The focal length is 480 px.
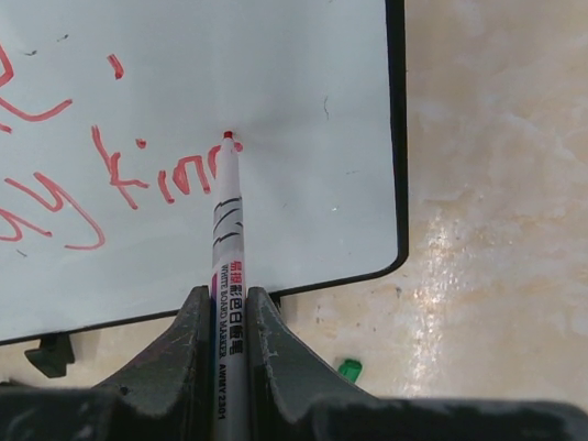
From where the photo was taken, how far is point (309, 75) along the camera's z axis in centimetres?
17.1

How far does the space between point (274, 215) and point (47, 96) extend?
10.8 cm

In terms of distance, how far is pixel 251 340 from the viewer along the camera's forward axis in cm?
10.1

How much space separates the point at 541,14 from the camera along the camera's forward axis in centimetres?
28.4

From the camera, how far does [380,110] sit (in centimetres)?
18.7

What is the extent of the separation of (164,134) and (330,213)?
3.45 inches

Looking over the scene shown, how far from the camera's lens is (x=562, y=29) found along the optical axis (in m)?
0.283

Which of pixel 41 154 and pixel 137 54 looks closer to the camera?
pixel 137 54

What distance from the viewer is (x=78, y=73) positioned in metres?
0.158

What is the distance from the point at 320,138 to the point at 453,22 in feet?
0.488

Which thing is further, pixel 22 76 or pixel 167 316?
pixel 167 316

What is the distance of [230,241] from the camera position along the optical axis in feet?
0.458

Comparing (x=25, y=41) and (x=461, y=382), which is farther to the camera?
(x=461, y=382)

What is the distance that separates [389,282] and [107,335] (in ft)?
0.626

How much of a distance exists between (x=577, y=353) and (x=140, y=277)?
0.257 metres

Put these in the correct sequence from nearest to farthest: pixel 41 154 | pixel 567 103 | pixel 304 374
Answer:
pixel 304 374
pixel 41 154
pixel 567 103

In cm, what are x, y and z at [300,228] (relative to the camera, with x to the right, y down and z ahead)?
(0.3, 0.4, 23.5)

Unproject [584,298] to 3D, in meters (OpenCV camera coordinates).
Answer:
(0.167, 0.045, 0.291)

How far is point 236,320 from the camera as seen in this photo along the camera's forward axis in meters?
0.111

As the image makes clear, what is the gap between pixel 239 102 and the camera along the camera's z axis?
176 millimetres

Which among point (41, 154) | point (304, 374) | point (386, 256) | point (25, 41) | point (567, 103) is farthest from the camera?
point (567, 103)

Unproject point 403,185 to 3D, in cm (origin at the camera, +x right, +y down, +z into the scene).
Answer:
(4.9, -1.6, 22.1)

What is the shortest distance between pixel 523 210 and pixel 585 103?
2.66 inches
